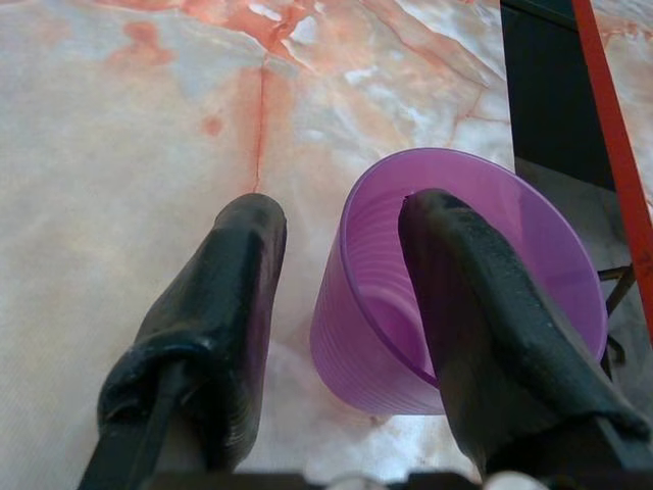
Seen from the camera, pixel (30, 194) lies at a depth of 18.0 centimetres.
Seen from the camera, pixel (38, 334) lies at a depth of 15.1 centimetres.
Seen from the camera, pixel (73, 116) lies at a depth of 20.9 centimetres.
Seen from the camera, pixel (109, 222) lies at a depth of 18.3 centimetres.
Seen from the camera, pixel (350, 173) lies at a depth of 23.3 centimetres.
Seen from the camera, pixel (327, 434) lies at a depth of 15.9 centimetres.
The direct distance between pixel (30, 194) and pixel (109, 222) works out to 3.6 centimetres.
The distance separating pixel (38, 334) and pixel (350, 173) is roughly 16.2 centimetres.
